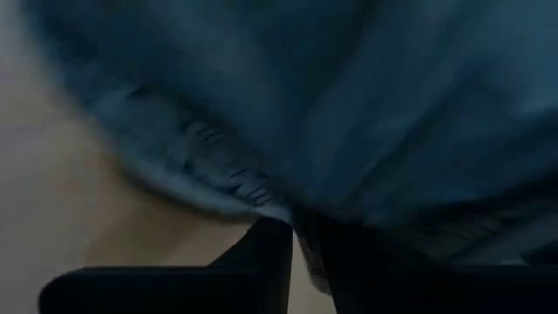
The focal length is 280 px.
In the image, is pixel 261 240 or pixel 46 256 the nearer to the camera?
pixel 261 240

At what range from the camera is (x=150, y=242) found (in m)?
0.22

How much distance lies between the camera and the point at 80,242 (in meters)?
0.19

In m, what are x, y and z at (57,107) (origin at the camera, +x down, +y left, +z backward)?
(-0.040, 0.171, -0.214)

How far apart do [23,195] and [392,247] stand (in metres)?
0.23

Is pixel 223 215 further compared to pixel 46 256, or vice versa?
pixel 223 215

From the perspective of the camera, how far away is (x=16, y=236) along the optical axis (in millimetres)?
177

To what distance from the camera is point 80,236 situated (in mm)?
194

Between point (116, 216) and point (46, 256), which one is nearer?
point (46, 256)

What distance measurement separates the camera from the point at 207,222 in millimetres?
244

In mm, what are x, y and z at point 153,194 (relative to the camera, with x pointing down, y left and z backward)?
(28, 104, -229)

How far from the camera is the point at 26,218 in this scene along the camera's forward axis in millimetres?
183

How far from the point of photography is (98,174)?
21.3 centimetres

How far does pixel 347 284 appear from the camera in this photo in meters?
0.07

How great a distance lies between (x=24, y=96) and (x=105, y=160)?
71 millimetres

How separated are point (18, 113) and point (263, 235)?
229 millimetres

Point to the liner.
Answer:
(288, 131)

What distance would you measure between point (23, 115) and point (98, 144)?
0.166 feet
